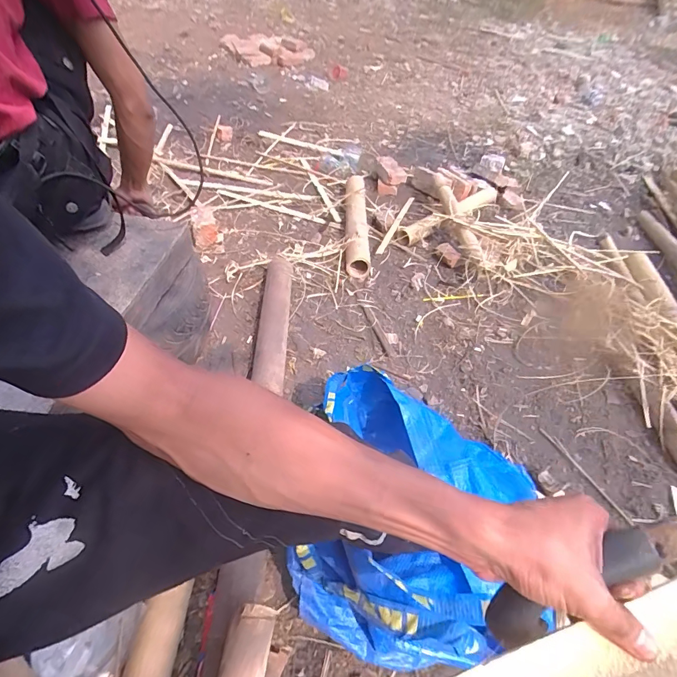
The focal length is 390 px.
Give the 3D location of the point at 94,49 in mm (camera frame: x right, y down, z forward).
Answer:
(-411, -487, 661)

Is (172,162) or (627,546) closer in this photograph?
(627,546)

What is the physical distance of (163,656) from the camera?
0.53 meters

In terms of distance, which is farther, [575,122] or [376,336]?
[575,122]

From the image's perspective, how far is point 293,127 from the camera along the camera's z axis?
1758 millimetres

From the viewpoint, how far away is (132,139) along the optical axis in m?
0.79

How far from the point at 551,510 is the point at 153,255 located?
764mm

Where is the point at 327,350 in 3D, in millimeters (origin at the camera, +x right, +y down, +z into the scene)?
(-29, 31, 1011)

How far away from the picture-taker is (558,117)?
2053mm

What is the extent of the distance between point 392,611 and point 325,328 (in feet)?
2.28

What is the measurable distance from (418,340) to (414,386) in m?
0.15

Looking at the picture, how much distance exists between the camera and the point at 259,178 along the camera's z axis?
150.9cm

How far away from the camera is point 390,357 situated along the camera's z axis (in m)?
1.00

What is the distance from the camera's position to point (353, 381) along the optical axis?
775 millimetres

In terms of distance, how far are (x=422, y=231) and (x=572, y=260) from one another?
0.47 m

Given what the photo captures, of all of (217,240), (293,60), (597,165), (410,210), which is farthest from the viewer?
(293,60)

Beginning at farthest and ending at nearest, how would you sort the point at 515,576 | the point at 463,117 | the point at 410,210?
the point at 463,117 → the point at 410,210 → the point at 515,576

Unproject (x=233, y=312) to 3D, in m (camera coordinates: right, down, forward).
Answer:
(-0.283, -0.070, 1.062)

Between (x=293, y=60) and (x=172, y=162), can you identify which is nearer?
(x=172, y=162)

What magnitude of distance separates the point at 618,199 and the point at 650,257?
52.0 cm

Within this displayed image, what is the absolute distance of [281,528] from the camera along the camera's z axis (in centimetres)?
36.2

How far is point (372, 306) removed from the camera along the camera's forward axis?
1109 mm

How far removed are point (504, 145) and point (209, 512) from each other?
215.0cm
